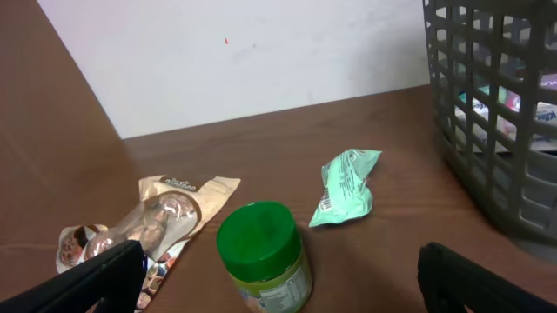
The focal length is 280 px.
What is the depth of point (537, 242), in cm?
23.2
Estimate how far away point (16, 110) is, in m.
0.505
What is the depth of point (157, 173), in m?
0.529
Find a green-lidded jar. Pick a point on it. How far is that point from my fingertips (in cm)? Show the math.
Where the fingertips would meet: pixel (277, 257), depth ≈ 9.5 cm
Green-lidded jar: pixel (259, 246), depth ≈ 21.4 cm
Forward = object depth - fingertip depth = 21.4 - 9.5 = 11.9 cm
Right of the fingertips ≈ -1.5 cm
Down from the fingertips ≈ 3.4 cm
Total distance = √(forward² + right² + down²) = √(11.9² + (-1.5)² + 3.4²) = 12.5 cm
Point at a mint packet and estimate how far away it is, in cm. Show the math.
Pixel: (345, 203)
Edges: (323, 185), (371, 193)
Size in pixels = √((371 - 323)² + (193 - 185)²) = 49 px
Physical size ≈ 5.0 cm
Distance from the camera = focal length × physical size / size in pixels = 280 × 5.0 / 49 = 28.6 cm
